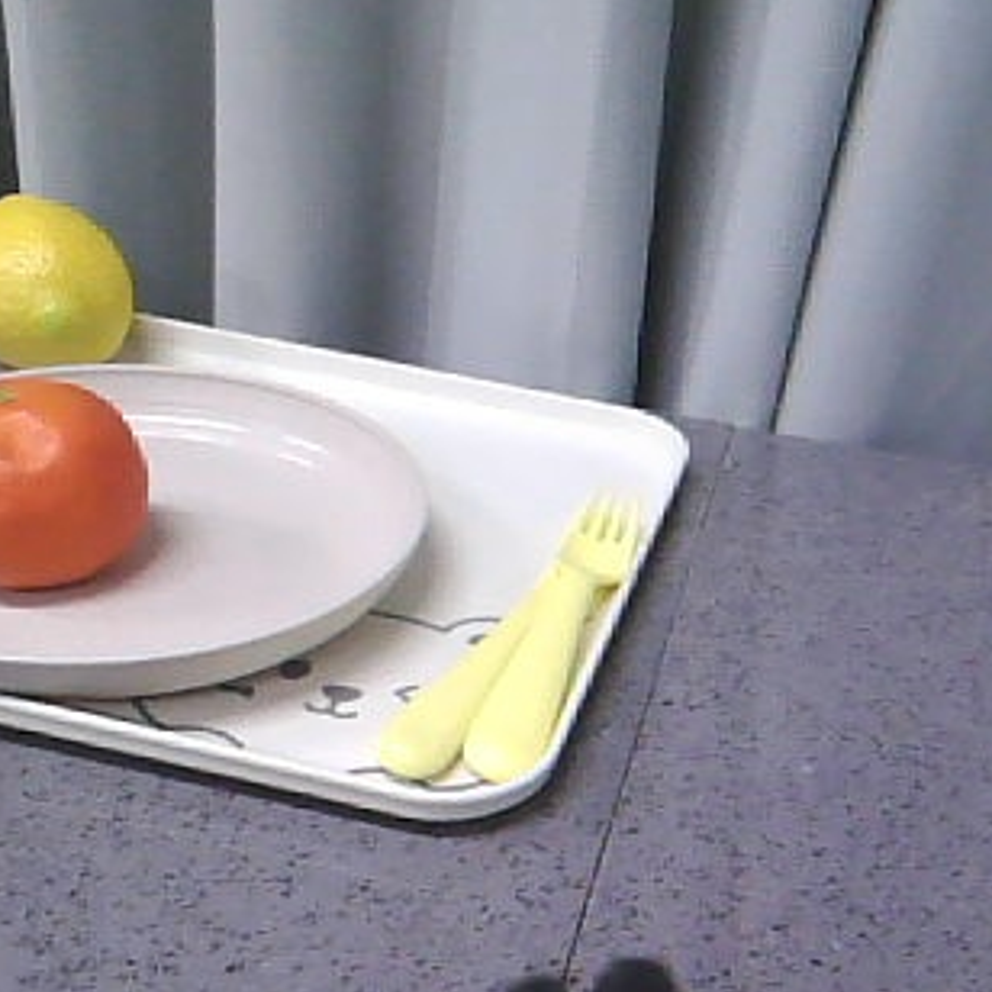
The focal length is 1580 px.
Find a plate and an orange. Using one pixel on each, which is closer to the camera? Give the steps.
Plate: at (288, 507), depth ≈ 56.0 cm
Orange: at (24, 475), depth ≈ 46.1 cm
Compare the depths: 46.1 < 56.0
Closer: orange
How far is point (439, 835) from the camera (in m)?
0.422
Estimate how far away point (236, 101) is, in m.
0.637
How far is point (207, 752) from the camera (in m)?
0.421
